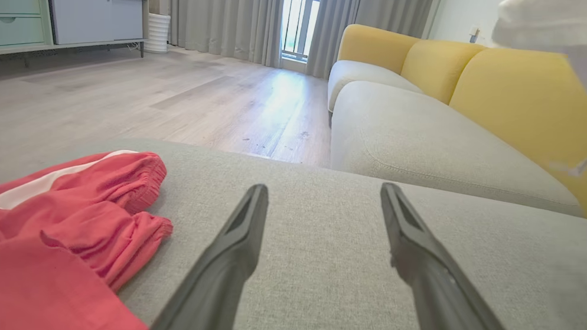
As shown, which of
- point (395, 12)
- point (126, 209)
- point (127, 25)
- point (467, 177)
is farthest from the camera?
point (395, 12)

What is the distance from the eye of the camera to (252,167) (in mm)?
398

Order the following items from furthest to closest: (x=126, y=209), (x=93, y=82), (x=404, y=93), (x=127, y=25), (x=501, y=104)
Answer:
(x=127, y=25) > (x=93, y=82) > (x=404, y=93) > (x=501, y=104) > (x=126, y=209)

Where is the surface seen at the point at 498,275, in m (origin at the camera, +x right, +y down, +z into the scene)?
(0.193, 0.106, 0.250)

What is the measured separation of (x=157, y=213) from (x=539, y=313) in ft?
1.147

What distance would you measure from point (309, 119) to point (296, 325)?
175.4 cm

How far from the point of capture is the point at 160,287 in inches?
8.19

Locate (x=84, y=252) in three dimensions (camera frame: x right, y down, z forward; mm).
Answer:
(-140, 59, 201)

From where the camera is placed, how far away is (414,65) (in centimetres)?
220.9

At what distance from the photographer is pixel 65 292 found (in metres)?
0.166

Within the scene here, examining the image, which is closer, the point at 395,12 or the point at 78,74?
the point at 78,74

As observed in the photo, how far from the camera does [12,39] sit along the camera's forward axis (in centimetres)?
155.1

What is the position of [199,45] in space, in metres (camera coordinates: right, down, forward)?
(-1.106, -1.430, 3.554)

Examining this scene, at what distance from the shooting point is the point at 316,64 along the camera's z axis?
351.1cm

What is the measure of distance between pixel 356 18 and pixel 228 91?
198.7 centimetres

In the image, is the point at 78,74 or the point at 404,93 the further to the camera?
the point at 78,74

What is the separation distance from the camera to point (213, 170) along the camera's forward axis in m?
0.376

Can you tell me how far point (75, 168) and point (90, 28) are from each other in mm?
2238

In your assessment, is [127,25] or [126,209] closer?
[126,209]

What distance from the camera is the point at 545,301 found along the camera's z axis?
0.747 feet

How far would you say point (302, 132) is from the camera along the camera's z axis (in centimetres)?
166.2

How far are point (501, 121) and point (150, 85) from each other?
196.5 centimetres

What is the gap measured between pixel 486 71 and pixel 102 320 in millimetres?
1535
